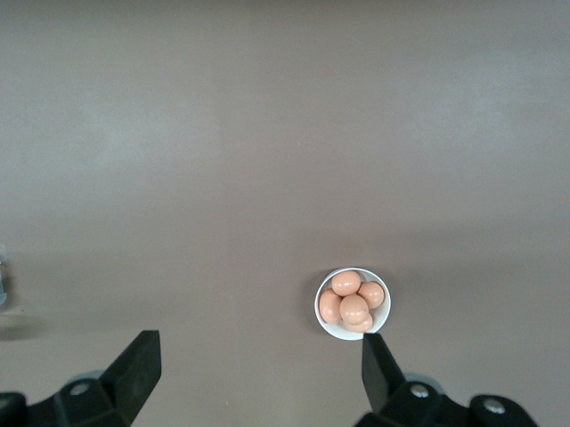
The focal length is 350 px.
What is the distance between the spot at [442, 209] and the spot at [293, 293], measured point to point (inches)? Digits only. 11.1
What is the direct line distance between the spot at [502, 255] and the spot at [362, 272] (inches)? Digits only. 9.5
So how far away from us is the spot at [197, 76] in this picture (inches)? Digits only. 20.9
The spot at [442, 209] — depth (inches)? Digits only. 22.0
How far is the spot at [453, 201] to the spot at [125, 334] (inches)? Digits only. 23.5
